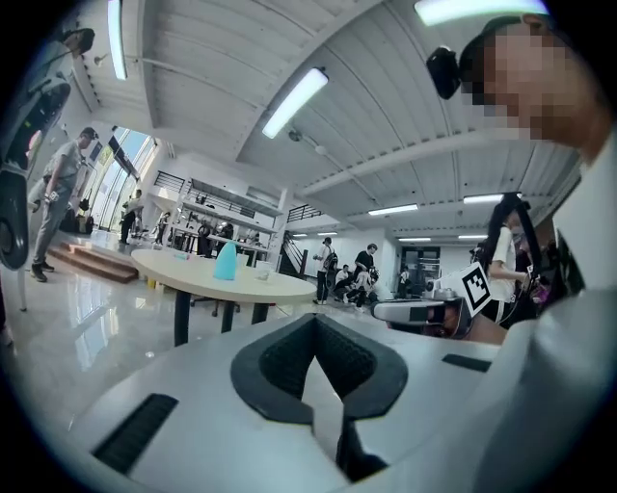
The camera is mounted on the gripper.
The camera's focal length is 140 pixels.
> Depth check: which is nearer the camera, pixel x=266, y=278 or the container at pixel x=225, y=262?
The container at pixel x=225, y=262
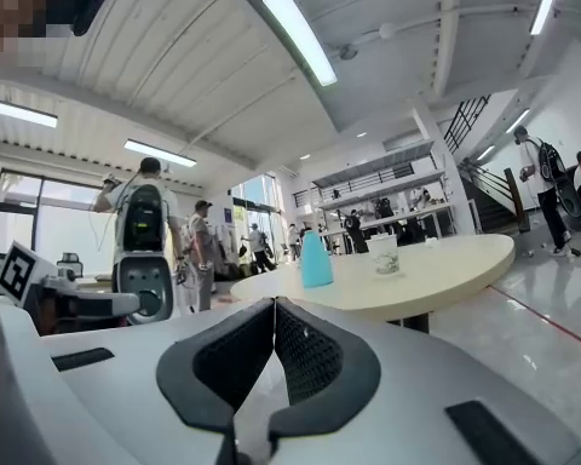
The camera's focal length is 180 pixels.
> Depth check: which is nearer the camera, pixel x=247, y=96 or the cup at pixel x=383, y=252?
The cup at pixel x=383, y=252
